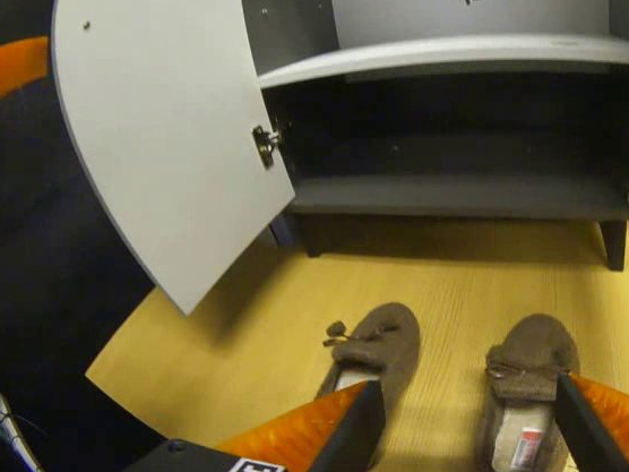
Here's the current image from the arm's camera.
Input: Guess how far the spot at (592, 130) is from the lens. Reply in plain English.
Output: The spot at (592, 130) appears at a camera distance of 47.1 centimeters.
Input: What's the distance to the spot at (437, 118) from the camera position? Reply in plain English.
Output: The estimated depth of the spot at (437, 118) from the camera is 62.8 centimeters.
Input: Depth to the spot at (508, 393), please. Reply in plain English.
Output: The camera sees the spot at (508, 393) at a depth of 24.1 centimeters.
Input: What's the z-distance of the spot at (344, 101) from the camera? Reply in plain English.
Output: From where the picture was taken, the spot at (344, 101) is about 66.0 centimeters away.
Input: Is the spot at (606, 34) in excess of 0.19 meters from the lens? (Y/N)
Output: Y
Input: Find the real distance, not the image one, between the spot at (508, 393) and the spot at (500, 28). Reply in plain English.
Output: The Euclidean distance from the spot at (508, 393) to the spot at (500, 28) measures 61.2 centimeters.
